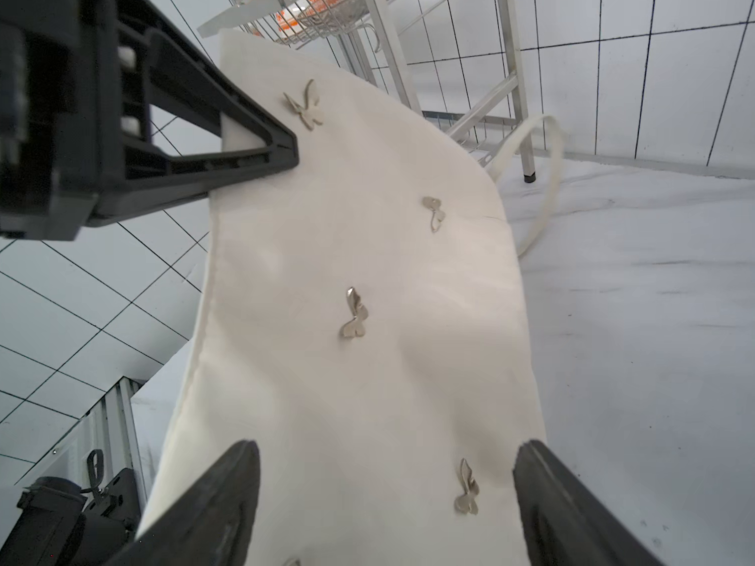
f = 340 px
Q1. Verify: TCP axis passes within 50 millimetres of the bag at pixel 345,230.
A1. yep

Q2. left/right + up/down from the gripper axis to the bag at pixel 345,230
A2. Left by 2.4 centimetres and up by 2.3 centimetres.

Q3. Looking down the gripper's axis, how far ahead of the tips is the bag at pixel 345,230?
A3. About 10.7 centimetres.

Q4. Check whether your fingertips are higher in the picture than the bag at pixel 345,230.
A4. Nope.

